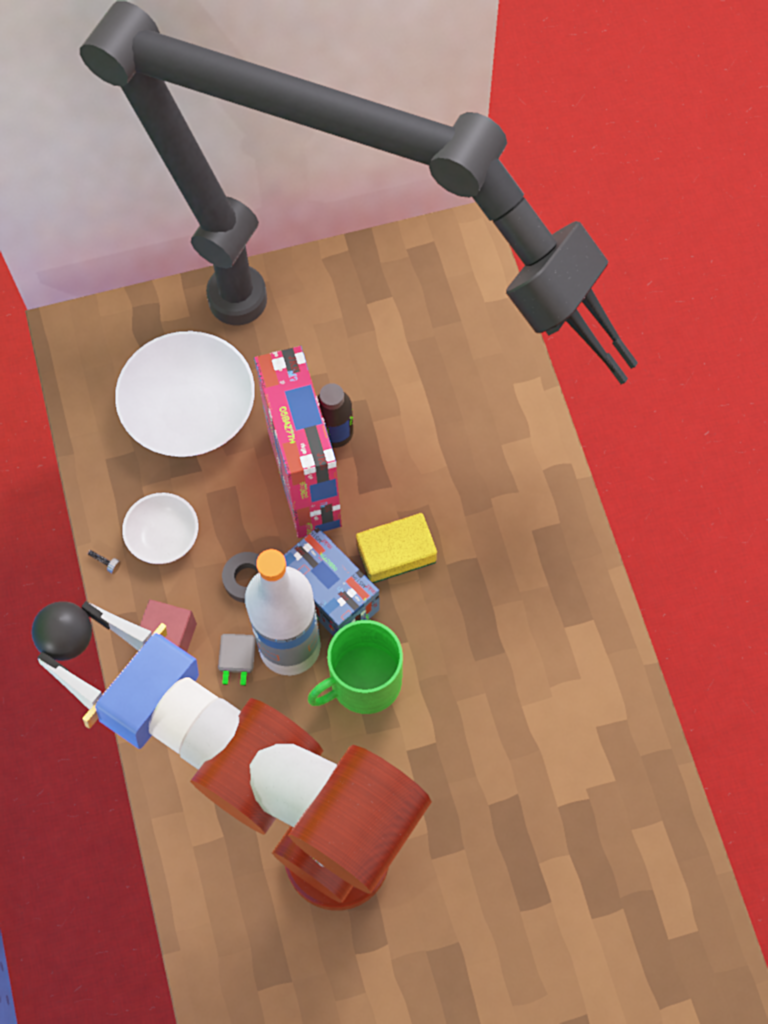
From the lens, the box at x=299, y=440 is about 1.7 m away.
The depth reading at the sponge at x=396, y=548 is 1.9 m.
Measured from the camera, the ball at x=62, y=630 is 1.6 m away.
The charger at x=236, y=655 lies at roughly 1.9 m from the camera.
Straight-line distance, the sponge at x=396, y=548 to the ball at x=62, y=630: 0.5 m.
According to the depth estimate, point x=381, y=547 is 1.9 m from the camera.
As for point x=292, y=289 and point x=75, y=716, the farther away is point x=75, y=716.
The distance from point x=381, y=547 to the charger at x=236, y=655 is 0.2 m.
